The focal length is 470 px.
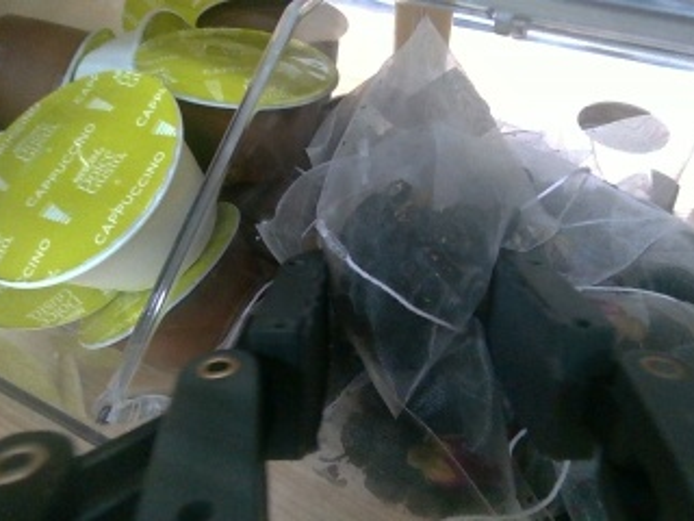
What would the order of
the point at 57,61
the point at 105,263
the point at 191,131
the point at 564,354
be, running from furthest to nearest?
the point at 57,61 → the point at 191,131 → the point at 105,263 → the point at 564,354

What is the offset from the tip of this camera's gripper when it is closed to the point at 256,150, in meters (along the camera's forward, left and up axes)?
(0.007, 0.037, 0.034)

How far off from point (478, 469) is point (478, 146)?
0.188 ft

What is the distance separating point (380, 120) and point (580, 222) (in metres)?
0.045

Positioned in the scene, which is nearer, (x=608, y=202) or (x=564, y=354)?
(x=564, y=354)

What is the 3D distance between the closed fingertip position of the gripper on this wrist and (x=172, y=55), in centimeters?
8.6

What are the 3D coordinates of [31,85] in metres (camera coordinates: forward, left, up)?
(0.144, 0.094, 0.052)

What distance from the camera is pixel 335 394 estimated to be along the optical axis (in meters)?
0.083

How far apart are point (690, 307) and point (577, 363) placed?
0.046 meters

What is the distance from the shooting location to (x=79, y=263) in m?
0.091

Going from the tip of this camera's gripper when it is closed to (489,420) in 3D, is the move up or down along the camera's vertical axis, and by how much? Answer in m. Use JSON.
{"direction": "down", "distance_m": 0.019}

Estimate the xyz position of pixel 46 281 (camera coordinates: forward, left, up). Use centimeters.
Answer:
(9.1, 5.7, -0.4)

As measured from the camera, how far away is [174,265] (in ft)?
0.307

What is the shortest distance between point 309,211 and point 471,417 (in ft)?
0.173

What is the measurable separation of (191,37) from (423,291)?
10.6cm

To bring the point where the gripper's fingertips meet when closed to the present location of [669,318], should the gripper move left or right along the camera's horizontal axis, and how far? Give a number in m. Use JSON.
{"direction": "right", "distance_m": 0.051}

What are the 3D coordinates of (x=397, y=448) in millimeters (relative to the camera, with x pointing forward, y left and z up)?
(77, -8, -31)

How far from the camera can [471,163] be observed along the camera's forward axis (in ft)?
0.286

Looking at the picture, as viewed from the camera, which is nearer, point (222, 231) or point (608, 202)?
point (608, 202)

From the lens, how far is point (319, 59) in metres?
0.136

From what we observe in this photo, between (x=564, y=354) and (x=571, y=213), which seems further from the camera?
(x=571, y=213)

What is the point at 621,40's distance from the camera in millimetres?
66

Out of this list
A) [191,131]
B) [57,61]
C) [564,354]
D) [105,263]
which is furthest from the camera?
[57,61]

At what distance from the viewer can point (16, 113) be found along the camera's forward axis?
0.481 ft

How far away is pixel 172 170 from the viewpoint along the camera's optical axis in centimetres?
9.6

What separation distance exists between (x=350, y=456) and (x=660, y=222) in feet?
0.281

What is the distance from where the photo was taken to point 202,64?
0.123m
